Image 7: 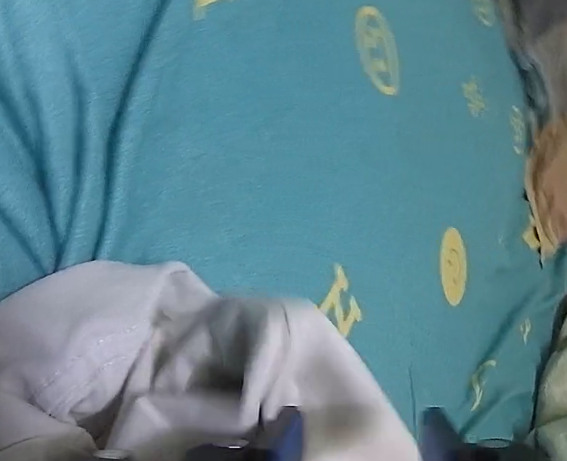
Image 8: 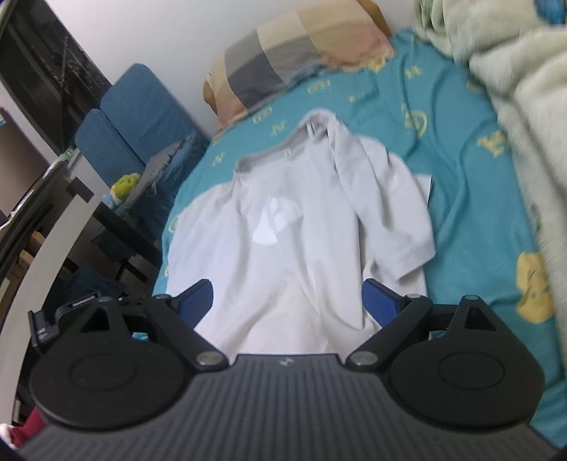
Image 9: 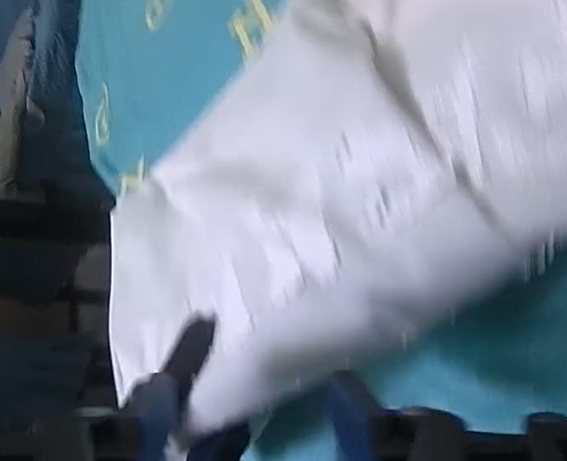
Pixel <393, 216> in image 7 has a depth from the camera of 410 millimetres.
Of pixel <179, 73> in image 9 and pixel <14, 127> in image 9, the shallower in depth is pixel <179, 73> in image 9.
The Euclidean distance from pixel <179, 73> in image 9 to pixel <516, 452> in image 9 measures 449 millimetres.
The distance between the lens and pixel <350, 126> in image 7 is 372 millimetres.
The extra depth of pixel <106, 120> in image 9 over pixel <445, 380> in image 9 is 451 millimetres.
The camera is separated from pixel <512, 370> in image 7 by 677 millimetres.
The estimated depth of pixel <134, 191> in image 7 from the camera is 209 millimetres.
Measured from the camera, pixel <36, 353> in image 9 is 1274 millimetres away.
